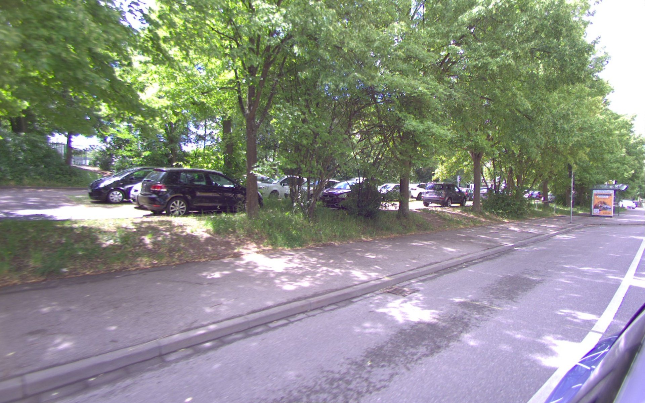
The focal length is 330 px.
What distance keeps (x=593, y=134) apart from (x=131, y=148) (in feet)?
104

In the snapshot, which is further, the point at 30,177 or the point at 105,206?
the point at 30,177

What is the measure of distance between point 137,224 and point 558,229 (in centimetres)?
1736

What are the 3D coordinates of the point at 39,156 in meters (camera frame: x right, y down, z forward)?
(-18.32, -2.63, 21.95)

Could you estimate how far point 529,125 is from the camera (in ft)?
38.2

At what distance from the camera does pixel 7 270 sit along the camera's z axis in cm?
481

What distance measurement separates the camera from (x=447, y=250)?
8.86 m

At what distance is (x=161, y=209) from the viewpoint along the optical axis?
9936 millimetres

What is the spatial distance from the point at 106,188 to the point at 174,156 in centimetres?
2450

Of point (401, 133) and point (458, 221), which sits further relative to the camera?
point (458, 221)

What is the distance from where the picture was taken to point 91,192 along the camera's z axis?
515 inches

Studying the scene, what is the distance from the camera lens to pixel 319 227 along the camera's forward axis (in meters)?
9.80

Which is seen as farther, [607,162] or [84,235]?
[607,162]

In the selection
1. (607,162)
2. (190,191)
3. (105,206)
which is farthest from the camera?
(607,162)

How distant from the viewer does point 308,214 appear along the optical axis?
10.2m

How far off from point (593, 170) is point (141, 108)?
34392 mm

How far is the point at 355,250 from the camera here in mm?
8266

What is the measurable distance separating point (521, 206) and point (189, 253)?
74.3 feet

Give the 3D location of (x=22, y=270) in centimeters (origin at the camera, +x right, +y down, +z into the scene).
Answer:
(-442, 104, 498)

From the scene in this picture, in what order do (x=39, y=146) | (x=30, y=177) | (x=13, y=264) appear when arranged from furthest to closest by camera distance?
(x=39, y=146)
(x=30, y=177)
(x=13, y=264)

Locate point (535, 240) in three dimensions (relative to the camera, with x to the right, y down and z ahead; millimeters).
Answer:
(8091, 1544, 12403)

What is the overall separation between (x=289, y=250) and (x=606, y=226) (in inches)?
806

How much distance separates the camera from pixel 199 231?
7873 mm
